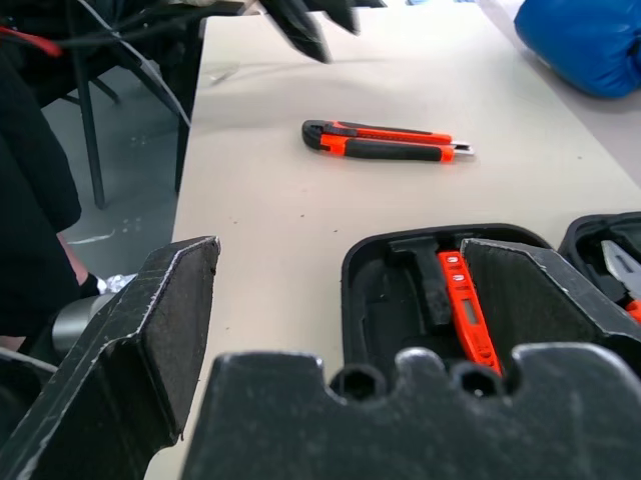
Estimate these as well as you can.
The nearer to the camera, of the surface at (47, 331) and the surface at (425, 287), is the surface at (425, 287).
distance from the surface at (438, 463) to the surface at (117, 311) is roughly 5.0 centimetres
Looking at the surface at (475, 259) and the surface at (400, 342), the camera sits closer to the surface at (475, 259).
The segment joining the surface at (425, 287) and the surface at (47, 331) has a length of 38.6 centimetres.
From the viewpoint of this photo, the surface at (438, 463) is 3.9 centimetres away.
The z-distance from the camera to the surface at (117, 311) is 6.1 centimetres.
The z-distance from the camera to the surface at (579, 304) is 6.2 centimetres.
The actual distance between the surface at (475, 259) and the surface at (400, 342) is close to 15.4 centimetres.
